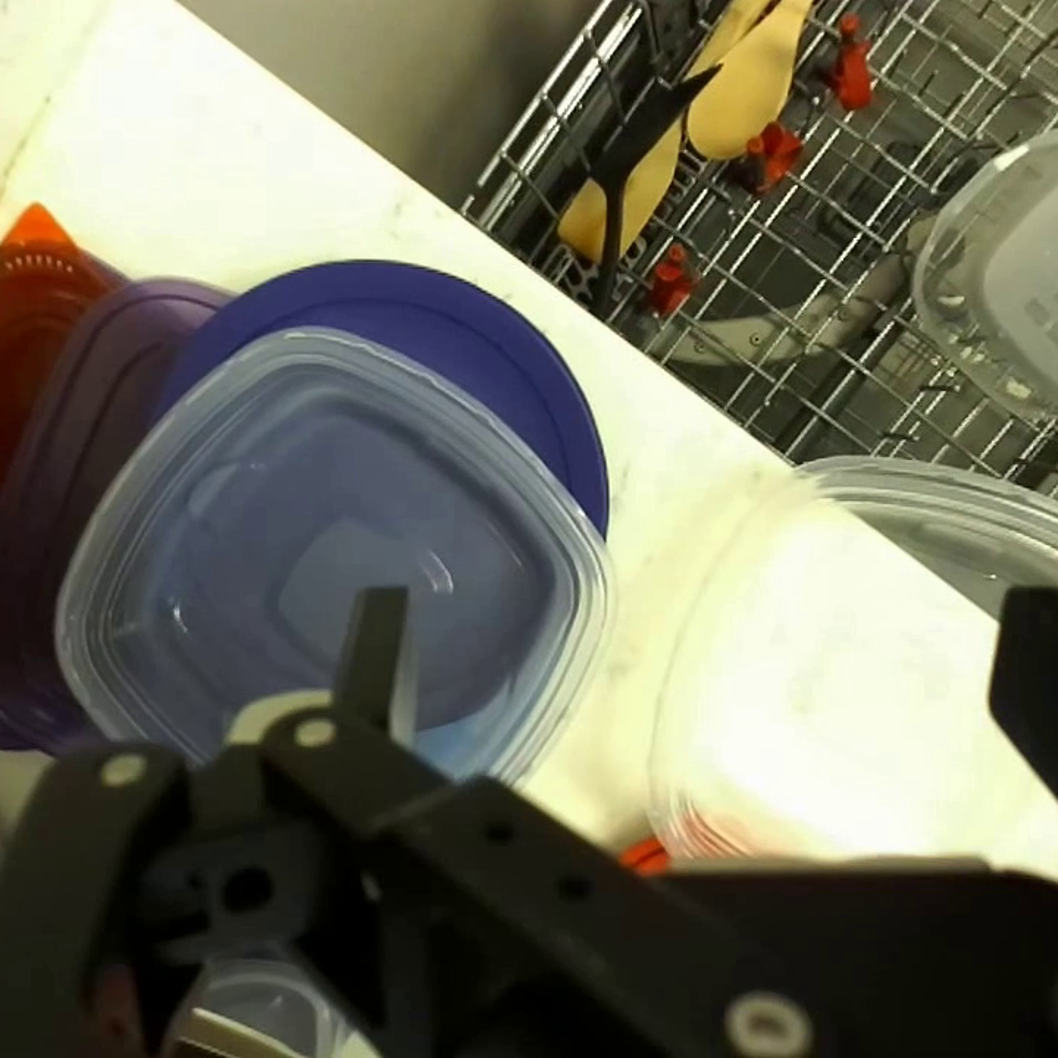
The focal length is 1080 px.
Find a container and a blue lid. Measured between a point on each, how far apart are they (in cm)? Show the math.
Container: at (328, 479), depth ≈ 43.8 cm
Blue lid: at (406, 306), depth ≈ 42.2 cm
Gap in the image plane ≈ 7.5 cm
Depth gap = 43.8 − 42.2 = 1.6 cm
Straight-line distance = √(gap in the image plane² + depth gap²) = √(7.5² + 1.6²) = 7.7 cm
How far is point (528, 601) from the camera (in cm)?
43.9
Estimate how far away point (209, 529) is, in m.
0.44
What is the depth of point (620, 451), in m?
0.45
